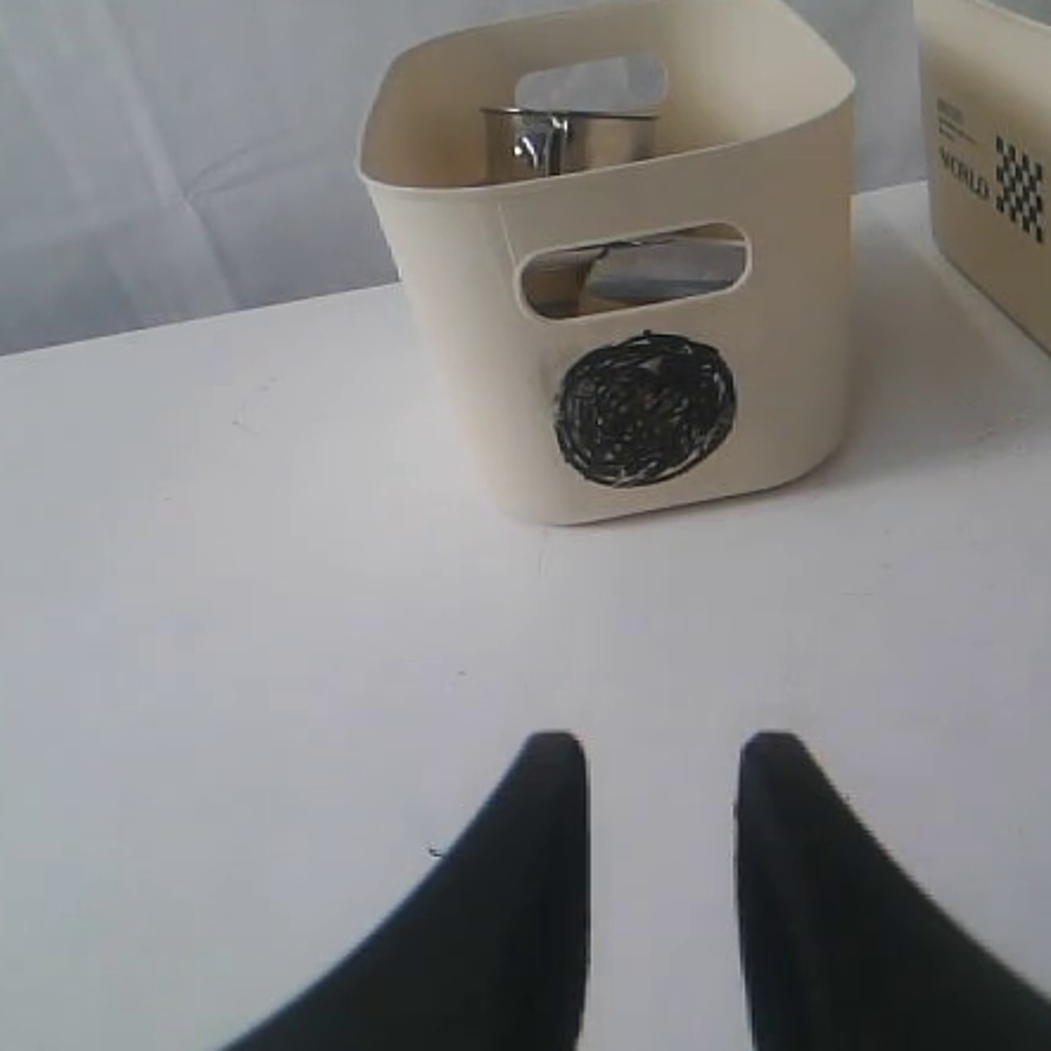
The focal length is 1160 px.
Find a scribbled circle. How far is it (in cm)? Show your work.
Pixel: (646, 402)
Opposite edges: (558, 440), (732, 379)
Size in the image = √((732 - 558)² + (440 - 379)²) = 184 px
Physical size ≈ 7.3 cm
Distance = focal length × physical size / size in the image = 1160 × 7.3 / 184 = 46.0 cm
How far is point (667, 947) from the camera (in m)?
0.32
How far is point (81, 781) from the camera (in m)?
0.41
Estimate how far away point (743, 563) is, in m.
0.46
